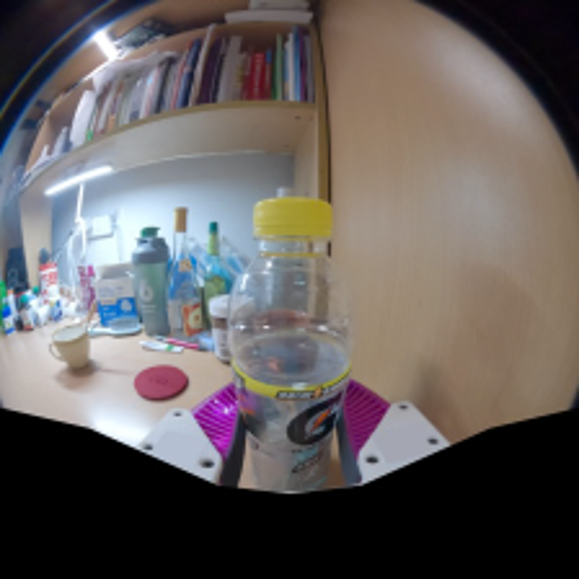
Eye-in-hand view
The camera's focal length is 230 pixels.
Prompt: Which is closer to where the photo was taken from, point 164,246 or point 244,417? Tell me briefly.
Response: Out of point 164,246 and point 244,417, closest to the camera is point 244,417.

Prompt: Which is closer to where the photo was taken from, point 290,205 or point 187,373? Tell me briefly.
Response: Out of point 290,205 and point 187,373, closest to the camera is point 290,205.

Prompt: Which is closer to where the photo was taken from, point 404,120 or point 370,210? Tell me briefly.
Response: Out of point 404,120 and point 370,210, closest to the camera is point 404,120.

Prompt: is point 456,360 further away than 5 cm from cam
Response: Yes.

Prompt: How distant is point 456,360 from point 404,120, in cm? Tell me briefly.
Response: The vector from point 404,120 to point 456,360 has a length of 20.9 cm.

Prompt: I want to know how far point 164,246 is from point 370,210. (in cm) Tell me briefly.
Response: Straight-line distance, point 164,246 to point 370,210: 42.1 cm.

